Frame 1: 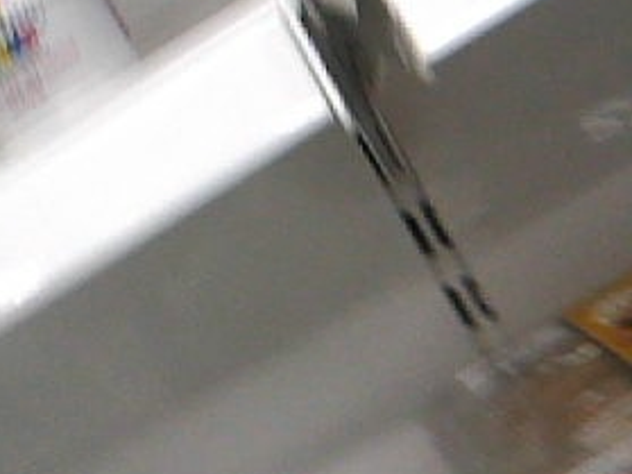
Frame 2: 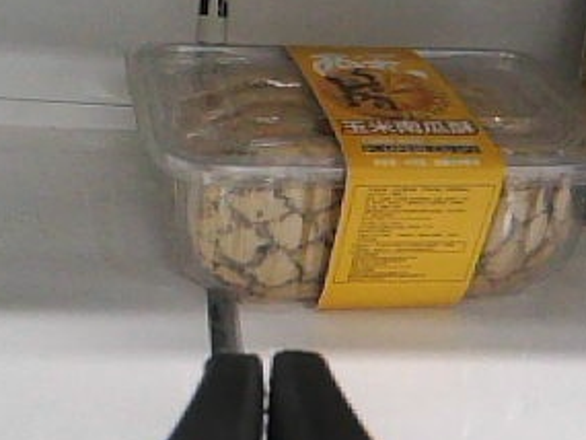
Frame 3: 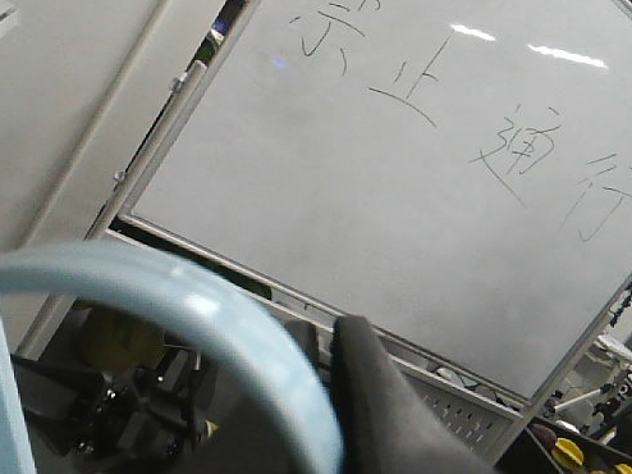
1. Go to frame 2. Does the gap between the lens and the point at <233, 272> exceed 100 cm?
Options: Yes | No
No
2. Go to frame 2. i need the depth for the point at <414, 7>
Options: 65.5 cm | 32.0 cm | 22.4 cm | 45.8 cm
65.5 cm
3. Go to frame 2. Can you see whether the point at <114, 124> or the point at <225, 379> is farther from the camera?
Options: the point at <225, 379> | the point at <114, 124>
the point at <114, 124>
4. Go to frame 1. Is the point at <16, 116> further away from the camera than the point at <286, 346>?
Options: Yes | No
No
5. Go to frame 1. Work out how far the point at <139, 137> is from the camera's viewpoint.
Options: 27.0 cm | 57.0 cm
27.0 cm
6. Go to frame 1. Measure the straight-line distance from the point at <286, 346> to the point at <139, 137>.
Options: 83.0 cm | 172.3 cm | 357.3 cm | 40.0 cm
40.0 cm
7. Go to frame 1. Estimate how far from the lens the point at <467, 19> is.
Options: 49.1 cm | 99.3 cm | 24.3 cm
24.3 cm
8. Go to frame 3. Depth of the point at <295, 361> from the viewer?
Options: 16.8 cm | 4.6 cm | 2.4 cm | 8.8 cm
8.8 cm
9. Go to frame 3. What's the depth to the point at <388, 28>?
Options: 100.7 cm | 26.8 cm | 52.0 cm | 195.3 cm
100.7 cm
